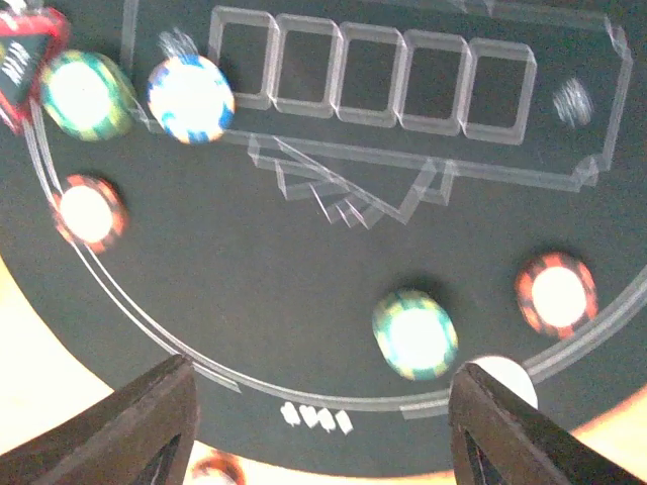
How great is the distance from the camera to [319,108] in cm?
22.1

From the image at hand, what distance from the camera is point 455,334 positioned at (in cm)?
21.3

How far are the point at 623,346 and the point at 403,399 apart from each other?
131 millimetres

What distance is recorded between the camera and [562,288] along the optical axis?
0.212m

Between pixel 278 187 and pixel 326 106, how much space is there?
0.172 feet

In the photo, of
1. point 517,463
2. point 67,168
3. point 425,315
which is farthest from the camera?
point 67,168

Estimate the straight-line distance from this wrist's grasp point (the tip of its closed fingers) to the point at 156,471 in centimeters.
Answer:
4.1

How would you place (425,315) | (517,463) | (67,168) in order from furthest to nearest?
1. (67,168)
2. (425,315)
3. (517,463)

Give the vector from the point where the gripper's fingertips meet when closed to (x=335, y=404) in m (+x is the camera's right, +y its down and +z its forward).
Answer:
(0.006, 0.065, 0.144)

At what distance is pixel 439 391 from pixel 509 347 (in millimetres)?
49

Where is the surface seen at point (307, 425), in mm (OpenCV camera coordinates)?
(-10, 113, 242)

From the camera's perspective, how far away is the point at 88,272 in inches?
9.34

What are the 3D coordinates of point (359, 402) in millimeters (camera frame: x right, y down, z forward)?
(21, 97, 238)

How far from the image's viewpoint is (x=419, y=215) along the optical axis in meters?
0.225

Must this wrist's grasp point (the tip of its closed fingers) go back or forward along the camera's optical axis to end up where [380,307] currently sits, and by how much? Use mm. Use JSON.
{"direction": "forward", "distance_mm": 129}

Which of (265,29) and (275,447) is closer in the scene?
(265,29)

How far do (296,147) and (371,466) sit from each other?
198 mm

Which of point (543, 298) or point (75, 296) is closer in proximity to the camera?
point (543, 298)

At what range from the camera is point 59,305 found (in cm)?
24.1

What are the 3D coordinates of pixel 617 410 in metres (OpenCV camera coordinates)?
(0.174, 0.101, 0.233)

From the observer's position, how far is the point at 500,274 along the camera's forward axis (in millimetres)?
226

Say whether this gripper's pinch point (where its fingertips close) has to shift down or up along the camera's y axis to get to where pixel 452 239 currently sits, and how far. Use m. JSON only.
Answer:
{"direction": "up", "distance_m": 0.035}

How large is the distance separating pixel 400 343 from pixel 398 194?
8.2 cm

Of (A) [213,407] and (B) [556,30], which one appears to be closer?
(B) [556,30]

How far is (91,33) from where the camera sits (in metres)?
0.222

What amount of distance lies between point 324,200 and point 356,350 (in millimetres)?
90

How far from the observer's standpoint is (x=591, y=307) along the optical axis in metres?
0.213
